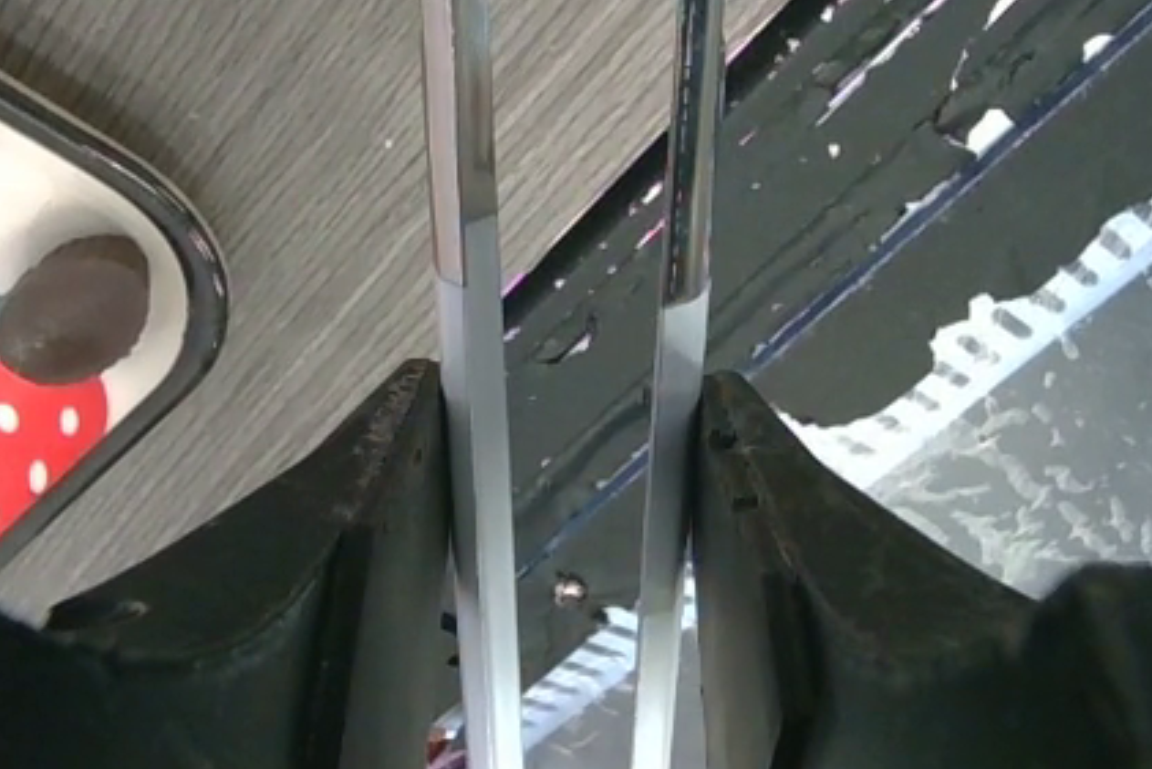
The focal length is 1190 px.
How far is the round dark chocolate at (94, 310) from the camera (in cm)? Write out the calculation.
Actual span ≈ 2.9 cm
Edge pixels: (1, 310), (146, 310)
Span in the image = 146 - 1 = 145 px
Depth = focal length × actual span / span in the image = 1190 × 2.9 / 145 = 23.8 cm
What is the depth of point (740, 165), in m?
0.267
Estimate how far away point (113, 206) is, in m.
0.237
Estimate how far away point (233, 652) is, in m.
0.060
